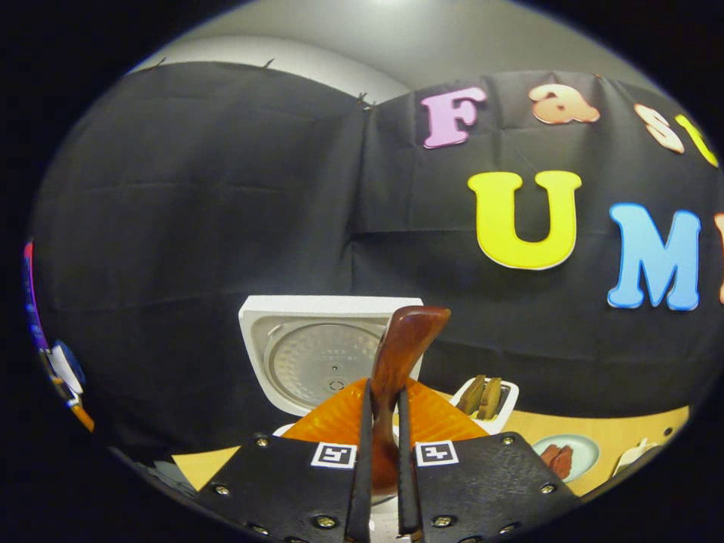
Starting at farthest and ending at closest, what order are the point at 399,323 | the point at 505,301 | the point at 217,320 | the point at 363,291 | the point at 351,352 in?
the point at 363,291 → the point at 217,320 → the point at 505,301 → the point at 351,352 → the point at 399,323

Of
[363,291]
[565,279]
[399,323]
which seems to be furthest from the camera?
[363,291]

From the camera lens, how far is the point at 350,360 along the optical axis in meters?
0.282

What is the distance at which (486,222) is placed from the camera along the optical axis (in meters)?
0.612

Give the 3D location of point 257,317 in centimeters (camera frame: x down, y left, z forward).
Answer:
(5.9, 11.9, 25.3)

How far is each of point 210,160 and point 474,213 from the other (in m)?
0.991

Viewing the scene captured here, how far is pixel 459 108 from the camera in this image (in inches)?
27.30

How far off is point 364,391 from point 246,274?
870mm

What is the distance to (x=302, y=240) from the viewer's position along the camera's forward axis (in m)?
1.008

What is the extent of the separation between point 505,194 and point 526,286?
297 millimetres

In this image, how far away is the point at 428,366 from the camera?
2.430 ft

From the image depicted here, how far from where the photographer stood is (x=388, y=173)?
966 mm

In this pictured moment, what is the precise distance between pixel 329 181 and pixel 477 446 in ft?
3.880

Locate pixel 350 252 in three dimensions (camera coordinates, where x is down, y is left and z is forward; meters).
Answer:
(-0.103, 0.056, 1.140)

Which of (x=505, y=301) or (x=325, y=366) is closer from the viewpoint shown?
(x=325, y=366)

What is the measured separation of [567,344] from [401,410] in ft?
2.051

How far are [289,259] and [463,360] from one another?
77.9 cm

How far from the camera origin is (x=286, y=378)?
0.939 feet

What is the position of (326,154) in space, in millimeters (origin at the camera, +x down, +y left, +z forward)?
(-652, 188, 1066)

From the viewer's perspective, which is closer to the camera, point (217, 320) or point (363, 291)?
point (217, 320)

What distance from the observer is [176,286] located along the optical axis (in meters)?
0.688

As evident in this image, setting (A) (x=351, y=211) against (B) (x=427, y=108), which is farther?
(A) (x=351, y=211)

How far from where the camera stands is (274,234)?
93.0 cm
